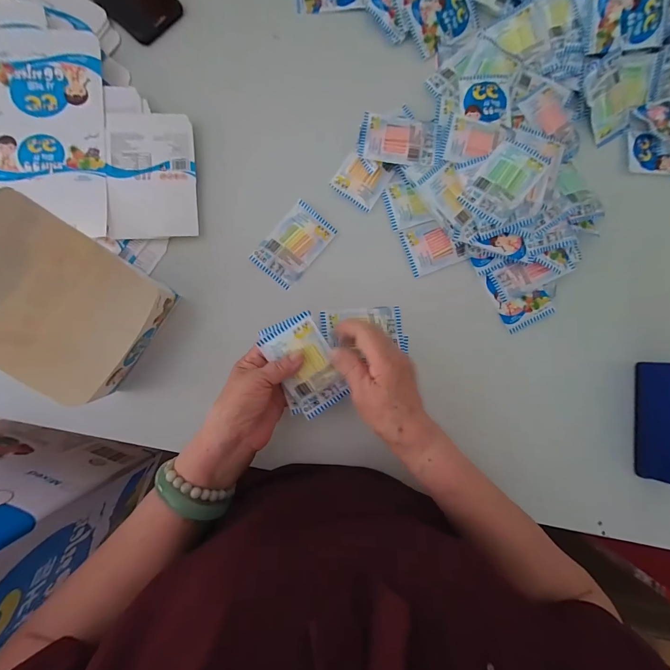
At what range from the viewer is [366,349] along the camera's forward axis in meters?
0.30

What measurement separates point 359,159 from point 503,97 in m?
0.20

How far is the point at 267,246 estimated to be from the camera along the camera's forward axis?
0.41 m

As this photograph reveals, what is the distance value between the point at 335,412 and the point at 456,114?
41.4 centimetres

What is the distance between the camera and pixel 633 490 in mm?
411

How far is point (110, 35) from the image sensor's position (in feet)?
1.35

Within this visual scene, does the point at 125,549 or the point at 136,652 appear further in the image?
the point at 125,549

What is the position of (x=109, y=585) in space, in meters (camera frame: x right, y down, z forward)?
(-0.183, 0.203, 0.259)

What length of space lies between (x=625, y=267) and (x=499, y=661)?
48.1 centimetres

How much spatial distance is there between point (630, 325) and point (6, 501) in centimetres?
78.0

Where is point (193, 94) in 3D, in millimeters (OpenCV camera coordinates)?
(-182, -308, 407)

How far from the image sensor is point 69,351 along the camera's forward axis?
1.332 feet

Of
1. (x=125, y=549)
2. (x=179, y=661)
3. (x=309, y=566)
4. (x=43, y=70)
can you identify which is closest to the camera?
(x=179, y=661)

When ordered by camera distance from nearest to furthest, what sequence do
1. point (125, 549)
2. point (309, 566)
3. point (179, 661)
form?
point (179, 661) < point (309, 566) < point (125, 549)

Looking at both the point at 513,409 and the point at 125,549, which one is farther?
the point at 513,409

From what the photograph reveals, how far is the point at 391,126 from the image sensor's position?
411 millimetres

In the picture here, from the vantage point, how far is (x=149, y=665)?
0.17m

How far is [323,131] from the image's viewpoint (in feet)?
1.47

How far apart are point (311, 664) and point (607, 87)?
26.83 inches

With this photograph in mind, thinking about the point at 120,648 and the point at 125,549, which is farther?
the point at 125,549

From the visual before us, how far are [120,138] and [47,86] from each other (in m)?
0.10

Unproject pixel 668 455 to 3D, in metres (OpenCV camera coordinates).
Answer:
(0.407, 0.147, 0.389)

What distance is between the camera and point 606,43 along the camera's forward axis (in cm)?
41.5
